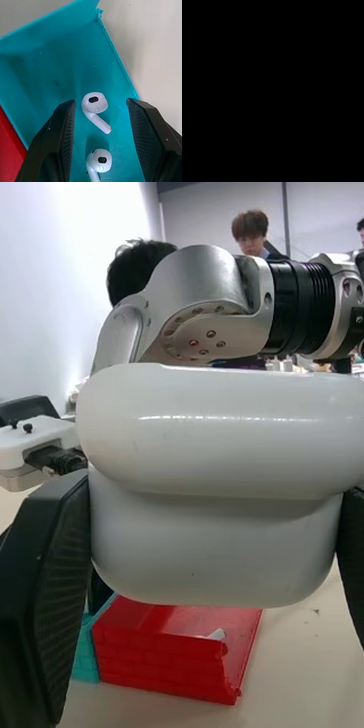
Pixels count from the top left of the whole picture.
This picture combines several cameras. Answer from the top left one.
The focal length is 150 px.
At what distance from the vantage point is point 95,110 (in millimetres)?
103

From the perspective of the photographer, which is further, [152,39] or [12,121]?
[152,39]

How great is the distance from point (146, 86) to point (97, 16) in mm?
67

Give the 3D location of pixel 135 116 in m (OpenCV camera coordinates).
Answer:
(0.026, 0.015, 0.085)

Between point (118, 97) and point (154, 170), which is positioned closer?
point (154, 170)

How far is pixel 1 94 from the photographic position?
0.291 ft

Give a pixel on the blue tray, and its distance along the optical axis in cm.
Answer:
(42, 87), 11.9 cm

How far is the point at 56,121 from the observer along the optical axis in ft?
0.233

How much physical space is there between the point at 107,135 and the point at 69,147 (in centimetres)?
5.4

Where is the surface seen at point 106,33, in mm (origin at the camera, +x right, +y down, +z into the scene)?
(12, -44, 117)

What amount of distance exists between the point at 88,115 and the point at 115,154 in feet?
0.145

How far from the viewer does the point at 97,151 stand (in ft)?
0.382

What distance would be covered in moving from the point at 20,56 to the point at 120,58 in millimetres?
77

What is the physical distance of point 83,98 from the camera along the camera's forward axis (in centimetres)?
11.0

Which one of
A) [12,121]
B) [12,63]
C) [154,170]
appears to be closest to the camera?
[154,170]

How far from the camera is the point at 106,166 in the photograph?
11.1 cm

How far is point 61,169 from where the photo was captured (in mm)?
63

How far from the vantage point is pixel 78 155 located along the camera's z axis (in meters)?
0.124
